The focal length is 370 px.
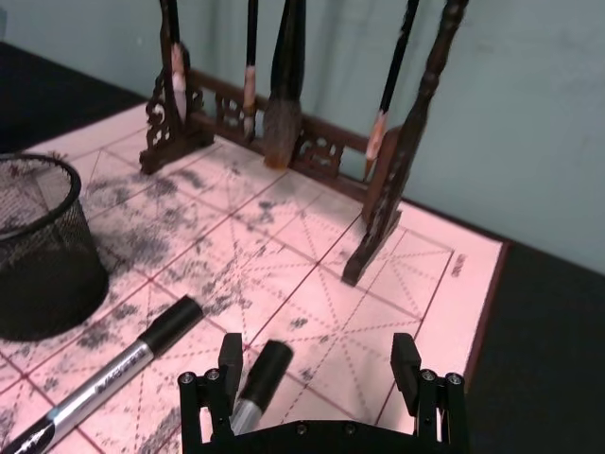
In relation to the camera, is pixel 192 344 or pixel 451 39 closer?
pixel 451 39

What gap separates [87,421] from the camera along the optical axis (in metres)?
0.22

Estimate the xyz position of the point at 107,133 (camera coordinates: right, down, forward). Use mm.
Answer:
(-239, -115, 450)

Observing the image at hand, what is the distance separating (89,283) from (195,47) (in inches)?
13.54

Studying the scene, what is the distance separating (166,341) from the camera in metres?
0.25

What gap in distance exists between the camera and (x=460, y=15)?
0.21 m

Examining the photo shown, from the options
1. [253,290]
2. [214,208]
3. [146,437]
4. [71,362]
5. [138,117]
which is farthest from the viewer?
[138,117]

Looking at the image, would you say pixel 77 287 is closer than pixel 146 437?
No

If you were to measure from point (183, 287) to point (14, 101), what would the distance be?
0.40 metres

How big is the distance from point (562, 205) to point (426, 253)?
139 mm

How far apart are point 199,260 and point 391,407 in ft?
0.62

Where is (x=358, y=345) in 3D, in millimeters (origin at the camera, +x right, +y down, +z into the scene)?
(41, 87, 274)

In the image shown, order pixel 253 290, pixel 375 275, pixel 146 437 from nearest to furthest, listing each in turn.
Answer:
pixel 146 437 < pixel 253 290 < pixel 375 275

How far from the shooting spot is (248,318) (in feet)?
0.93

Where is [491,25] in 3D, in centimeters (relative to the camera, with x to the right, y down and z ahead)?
(15.9, -17.2, 31.0)

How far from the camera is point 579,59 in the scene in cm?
29.4

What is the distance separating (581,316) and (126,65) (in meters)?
0.62

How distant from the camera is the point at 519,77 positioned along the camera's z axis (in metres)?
0.32

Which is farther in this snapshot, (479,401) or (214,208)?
(214,208)

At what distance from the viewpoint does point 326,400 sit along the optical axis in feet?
0.79

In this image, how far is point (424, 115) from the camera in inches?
10.15

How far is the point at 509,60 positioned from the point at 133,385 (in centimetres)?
38.6

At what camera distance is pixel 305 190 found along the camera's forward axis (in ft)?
1.34
